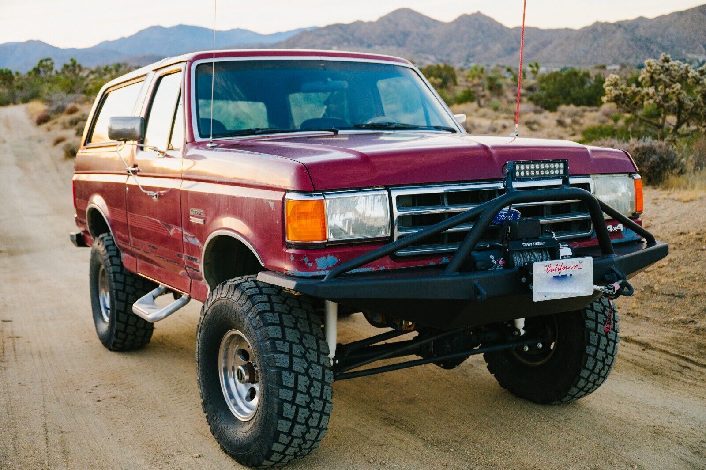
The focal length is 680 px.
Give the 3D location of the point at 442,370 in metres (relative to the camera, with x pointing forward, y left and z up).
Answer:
(4.93, -0.65, -0.98)

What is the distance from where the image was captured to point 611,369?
14.0 feet

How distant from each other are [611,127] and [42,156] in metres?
18.1

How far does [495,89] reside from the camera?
107ft

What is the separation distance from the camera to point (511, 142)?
3.50 meters

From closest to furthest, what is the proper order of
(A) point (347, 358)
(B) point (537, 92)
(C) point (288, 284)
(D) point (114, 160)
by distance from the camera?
(C) point (288, 284)
(A) point (347, 358)
(D) point (114, 160)
(B) point (537, 92)

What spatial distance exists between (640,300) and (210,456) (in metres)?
4.62

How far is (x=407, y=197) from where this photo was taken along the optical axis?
305 centimetres

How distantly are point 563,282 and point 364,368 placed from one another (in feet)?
8.69

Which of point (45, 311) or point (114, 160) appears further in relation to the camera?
point (45, 311)

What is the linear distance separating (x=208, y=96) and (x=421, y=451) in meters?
2.43

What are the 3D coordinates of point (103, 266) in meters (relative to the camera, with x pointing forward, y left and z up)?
(5.54, 2.03, -0.25)

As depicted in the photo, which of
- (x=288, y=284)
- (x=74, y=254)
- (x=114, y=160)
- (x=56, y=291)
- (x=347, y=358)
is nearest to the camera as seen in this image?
(x=288, y=284)

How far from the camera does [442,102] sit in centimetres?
482

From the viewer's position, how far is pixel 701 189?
30.1 ft

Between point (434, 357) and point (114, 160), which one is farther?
point (114, 160)

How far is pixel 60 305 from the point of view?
23.9 feet

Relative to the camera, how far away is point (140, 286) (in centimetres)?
540

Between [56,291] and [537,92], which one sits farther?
[537,92]

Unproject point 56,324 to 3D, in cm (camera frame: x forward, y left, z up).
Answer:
(643, 279, -85)

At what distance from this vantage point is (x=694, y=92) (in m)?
14.1

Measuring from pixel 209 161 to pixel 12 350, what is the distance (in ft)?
9.99

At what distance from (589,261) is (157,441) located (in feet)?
8.11
